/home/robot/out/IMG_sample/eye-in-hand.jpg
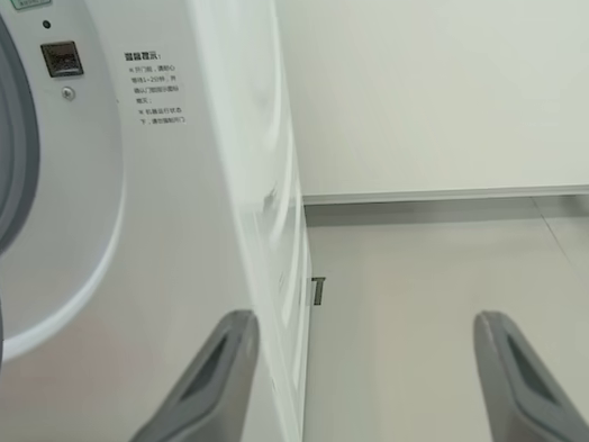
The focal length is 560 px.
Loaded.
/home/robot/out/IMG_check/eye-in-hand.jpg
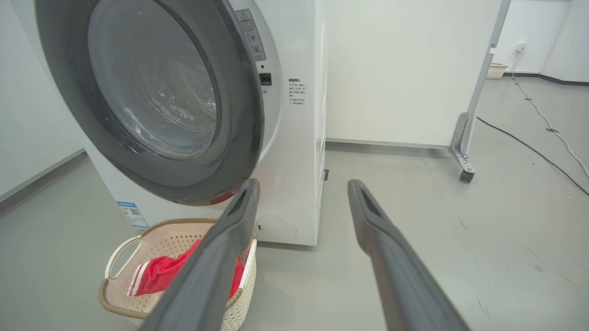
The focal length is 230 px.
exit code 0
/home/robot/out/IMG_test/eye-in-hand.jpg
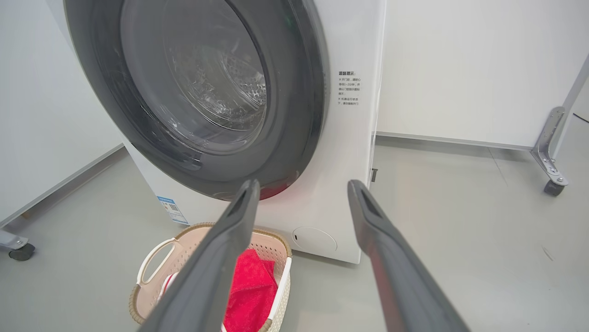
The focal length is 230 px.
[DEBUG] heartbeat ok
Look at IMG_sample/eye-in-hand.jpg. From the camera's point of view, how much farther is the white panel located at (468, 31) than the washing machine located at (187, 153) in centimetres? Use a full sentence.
The extra depth of the white panel located at (468, 31) over the washing machine located at (187, 153) is 48.6 centimetres.
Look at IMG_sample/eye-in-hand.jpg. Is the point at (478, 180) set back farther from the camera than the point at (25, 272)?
yes
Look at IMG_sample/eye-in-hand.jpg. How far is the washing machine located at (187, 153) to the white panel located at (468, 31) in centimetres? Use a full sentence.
In the real scene, the washing machine located at (187, 153) and the white panel located at (468, 31) are separated by 64.1 centimetres, point to point.
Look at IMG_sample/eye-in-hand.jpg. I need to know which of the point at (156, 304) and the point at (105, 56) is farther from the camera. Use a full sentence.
Of the point at (156, 304) and the point at (105, 56), the one sitting further away is the point at (156, 304).
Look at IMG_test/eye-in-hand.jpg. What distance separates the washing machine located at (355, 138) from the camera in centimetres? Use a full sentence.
Measured from the camera, the washing machine located at (355, 138) is 33.2 centimetres away.
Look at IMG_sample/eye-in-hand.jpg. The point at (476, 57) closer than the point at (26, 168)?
no
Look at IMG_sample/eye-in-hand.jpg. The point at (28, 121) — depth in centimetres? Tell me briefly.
The point at (28, 121) is at a depth of 38.2 centimetres.
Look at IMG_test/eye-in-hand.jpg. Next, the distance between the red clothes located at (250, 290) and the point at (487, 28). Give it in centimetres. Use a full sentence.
Measured point to point, the red clothes located at (250, 290) and the point at (487, 28) are 90.6 centimetres apart.
